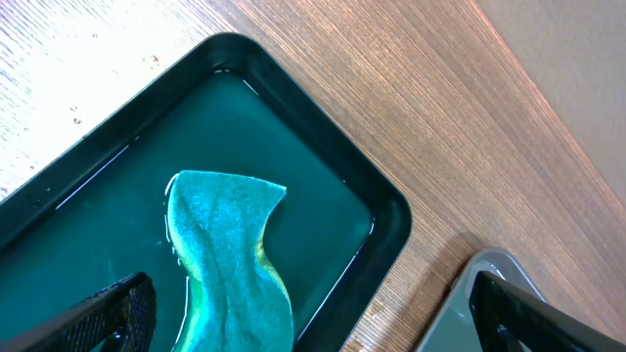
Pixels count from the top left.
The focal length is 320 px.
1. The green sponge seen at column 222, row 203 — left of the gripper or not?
Yep.
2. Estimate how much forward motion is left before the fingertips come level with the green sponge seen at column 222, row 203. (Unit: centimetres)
8.9 cm.
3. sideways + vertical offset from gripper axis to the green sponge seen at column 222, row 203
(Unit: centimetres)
Left: 5.3 cm, then down: 2.4 cm.
